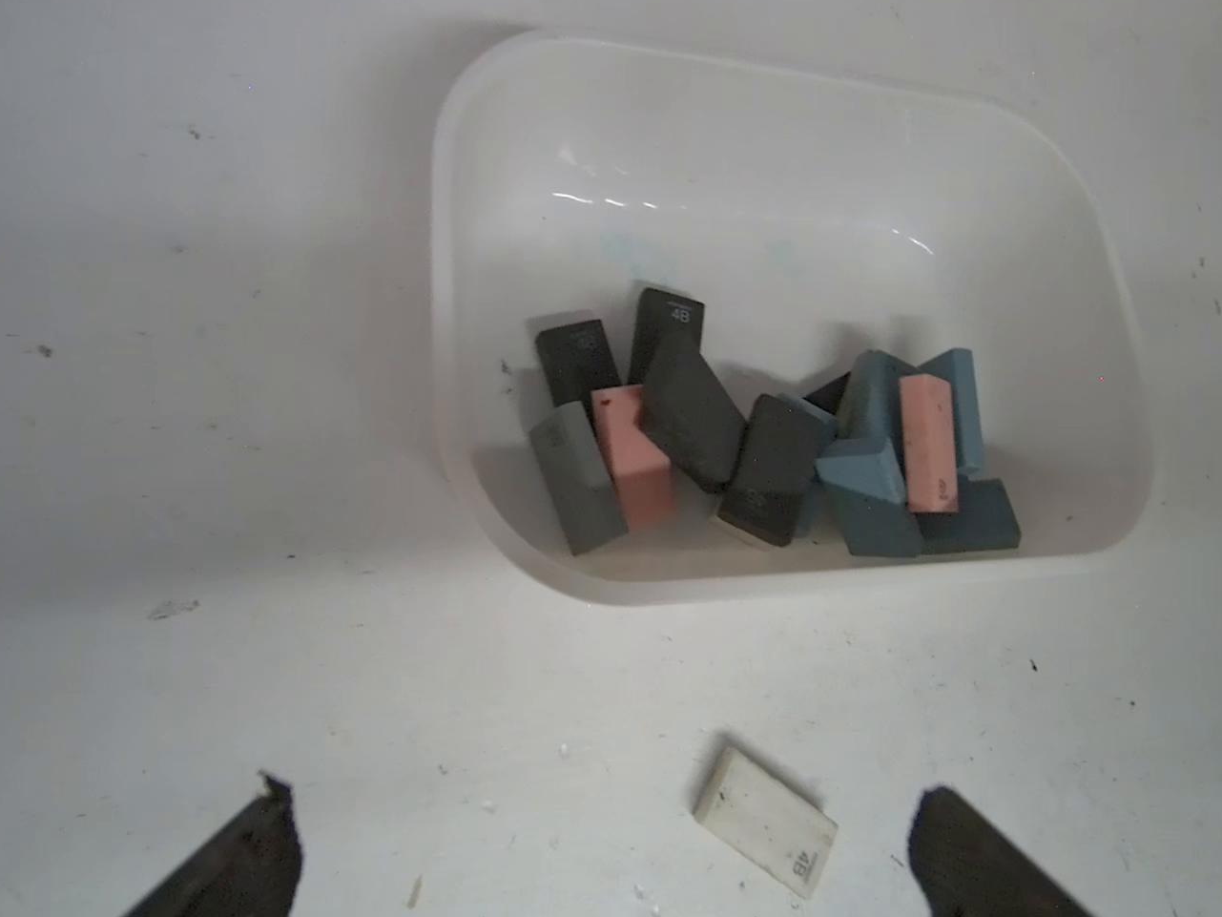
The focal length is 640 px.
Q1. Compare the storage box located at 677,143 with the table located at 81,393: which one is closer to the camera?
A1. The table

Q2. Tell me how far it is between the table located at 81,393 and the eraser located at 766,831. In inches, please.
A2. 10.0 in

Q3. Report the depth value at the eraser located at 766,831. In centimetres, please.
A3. 21.2 cm

